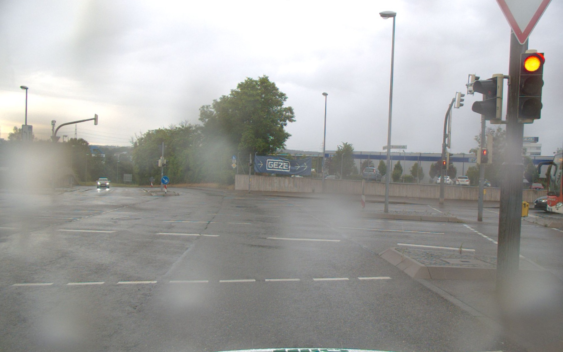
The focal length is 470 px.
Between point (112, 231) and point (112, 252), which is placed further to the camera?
point (112, 231)

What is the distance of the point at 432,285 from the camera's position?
6.88 metres

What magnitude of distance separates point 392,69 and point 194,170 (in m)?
56.9

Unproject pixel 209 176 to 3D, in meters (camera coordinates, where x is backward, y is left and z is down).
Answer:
(-64.50, 10.46, 0.48)

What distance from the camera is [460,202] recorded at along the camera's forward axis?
3171 cm

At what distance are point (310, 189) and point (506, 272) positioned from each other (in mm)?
34393

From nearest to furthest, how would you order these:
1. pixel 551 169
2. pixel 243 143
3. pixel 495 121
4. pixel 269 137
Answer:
pixel 495 121
pixel 551 169
pixel 243 143
pixel 269 137

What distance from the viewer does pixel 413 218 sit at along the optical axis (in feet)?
59.9

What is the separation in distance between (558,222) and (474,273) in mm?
12218

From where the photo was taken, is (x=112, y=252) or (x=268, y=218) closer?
(x=112, y=252)

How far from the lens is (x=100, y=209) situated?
21.1m

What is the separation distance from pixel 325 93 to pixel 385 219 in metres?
22.8

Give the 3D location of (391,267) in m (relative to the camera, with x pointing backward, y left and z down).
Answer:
(-7.89, -1.76, 1.49)

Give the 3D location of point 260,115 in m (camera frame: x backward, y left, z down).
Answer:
(-47.00, 2.58, -5.50)

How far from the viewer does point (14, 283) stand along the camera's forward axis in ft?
21.7

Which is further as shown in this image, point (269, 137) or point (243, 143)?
point (269, 137)

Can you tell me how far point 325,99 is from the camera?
3908 cm

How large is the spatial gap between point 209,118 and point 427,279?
177 ft

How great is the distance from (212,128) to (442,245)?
158 feet

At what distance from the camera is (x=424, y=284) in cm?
678

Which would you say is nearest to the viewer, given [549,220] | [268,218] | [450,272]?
[450,272]

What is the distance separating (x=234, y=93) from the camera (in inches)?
1948

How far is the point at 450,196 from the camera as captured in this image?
3391 centimetres
